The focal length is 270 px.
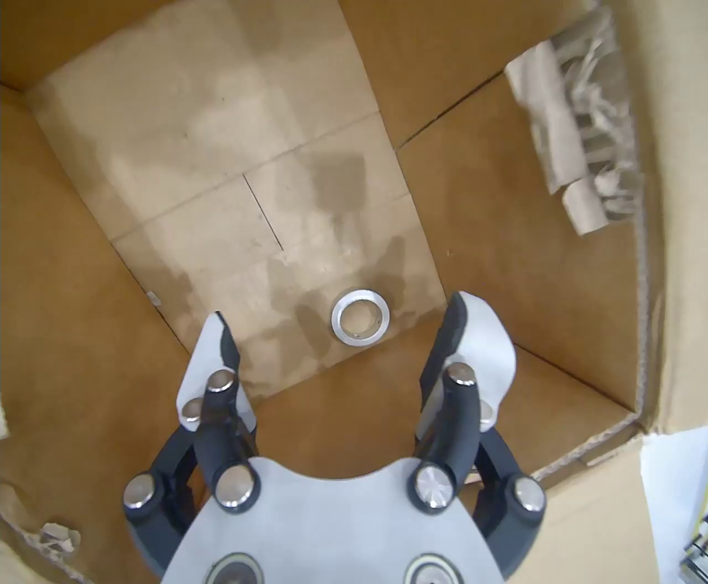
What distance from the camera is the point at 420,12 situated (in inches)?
4.66

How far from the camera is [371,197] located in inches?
8.43

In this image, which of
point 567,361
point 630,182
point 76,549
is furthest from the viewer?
point 567,361

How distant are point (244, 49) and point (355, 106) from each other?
3.37 inches

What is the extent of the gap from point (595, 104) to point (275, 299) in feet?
0.701

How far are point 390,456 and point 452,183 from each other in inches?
6.44

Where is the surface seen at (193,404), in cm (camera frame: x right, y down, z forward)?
(-4.6, 3.4, 8.2)

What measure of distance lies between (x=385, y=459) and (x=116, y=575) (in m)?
0.134

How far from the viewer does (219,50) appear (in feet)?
0.568

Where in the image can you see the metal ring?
[359, 317]

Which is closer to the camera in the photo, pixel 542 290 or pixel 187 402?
pixel 187 402

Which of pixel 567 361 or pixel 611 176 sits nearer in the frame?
pixel 611 176

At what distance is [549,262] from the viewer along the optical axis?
0.391 ft

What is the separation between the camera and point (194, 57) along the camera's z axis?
172mm

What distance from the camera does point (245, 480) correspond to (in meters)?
0.057

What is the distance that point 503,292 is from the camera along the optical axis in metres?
0.162

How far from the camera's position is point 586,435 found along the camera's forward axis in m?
0.113

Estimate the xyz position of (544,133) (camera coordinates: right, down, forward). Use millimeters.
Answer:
(67, -54, 85)
